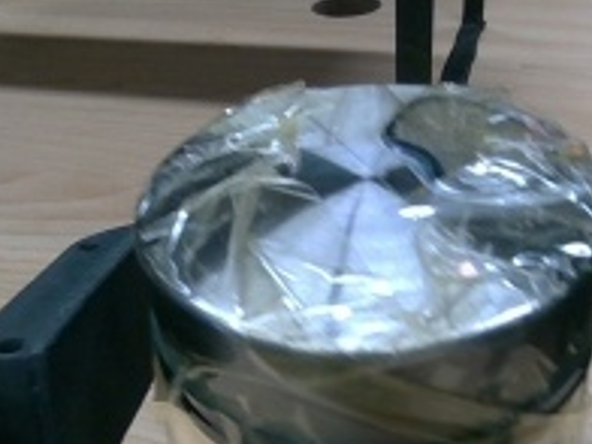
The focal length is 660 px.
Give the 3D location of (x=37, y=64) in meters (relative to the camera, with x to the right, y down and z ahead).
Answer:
(-0.115, -0.071, 0.301)

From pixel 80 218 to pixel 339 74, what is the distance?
0.12 meters

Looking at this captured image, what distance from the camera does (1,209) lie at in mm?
203

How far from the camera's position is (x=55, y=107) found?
261 mm

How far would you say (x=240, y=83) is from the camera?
0.27m

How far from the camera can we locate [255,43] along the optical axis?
1.001 feet

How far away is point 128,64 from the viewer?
0.964ft

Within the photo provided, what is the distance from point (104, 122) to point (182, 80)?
0.04 metres

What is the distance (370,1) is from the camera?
34.4 centimetres

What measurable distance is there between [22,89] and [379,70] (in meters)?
0.15

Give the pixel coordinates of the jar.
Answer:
(376, 249)

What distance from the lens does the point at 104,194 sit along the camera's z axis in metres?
0.21

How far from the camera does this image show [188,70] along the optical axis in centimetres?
28.3

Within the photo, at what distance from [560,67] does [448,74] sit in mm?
46

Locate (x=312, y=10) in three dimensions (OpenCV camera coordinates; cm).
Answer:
(0.9, -10.9, 33.8)
